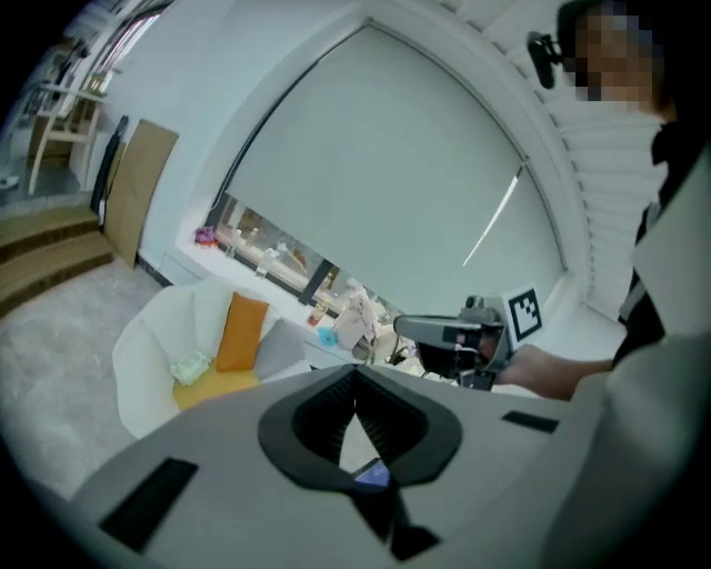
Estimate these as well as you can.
Query: Distance of point (297, 267) from the lens? Reply in plain English.
Result: The depth is 1.358 m.
Query: What's the depth to point (240, 338)? Reply in plain English.
Result: I'd say 0.666 m.
Query: From where this photo was taken, how far away is point (484, 196)? Reply in plain English.
Result: Looks like 1.013 m.
Query: Depth to point (419, 172), please. Reply in plain English.
Result: Somewhere near 0.957 m.
Query: Work out how far point (489, 277) is from the camera's viewpoint. Reply in plain English.
Result: I'd estimate 1.238 m.
Query: How far does the camera sit from point (313, 329)? Reply in plain English.
Result: The camera is 1.082 m from point (313, 329).
